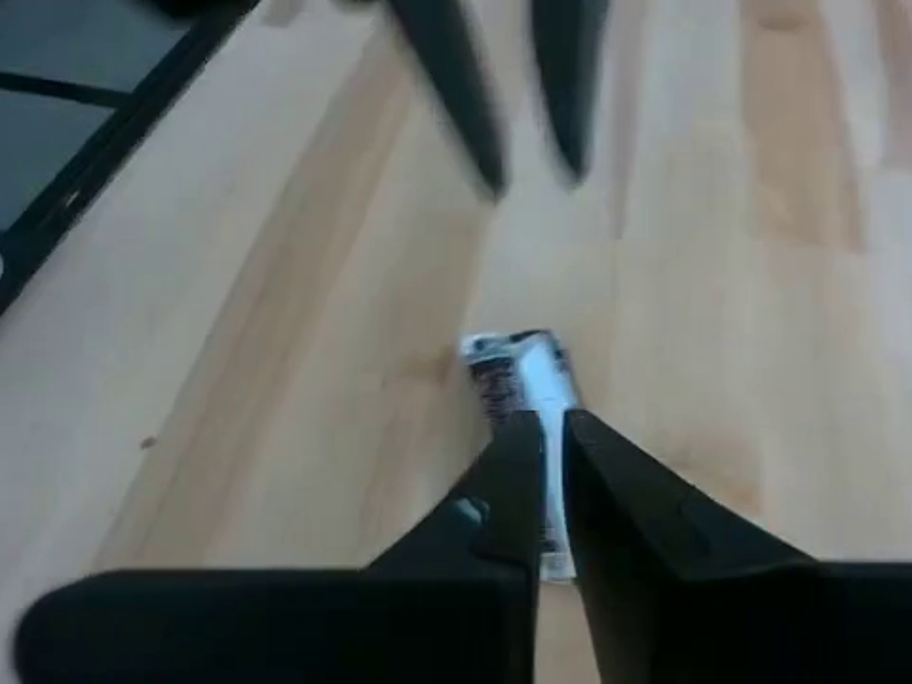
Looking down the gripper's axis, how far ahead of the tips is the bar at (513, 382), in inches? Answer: Approx. 2.1 inches.
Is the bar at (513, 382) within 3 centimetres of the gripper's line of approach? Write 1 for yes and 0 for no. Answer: 1
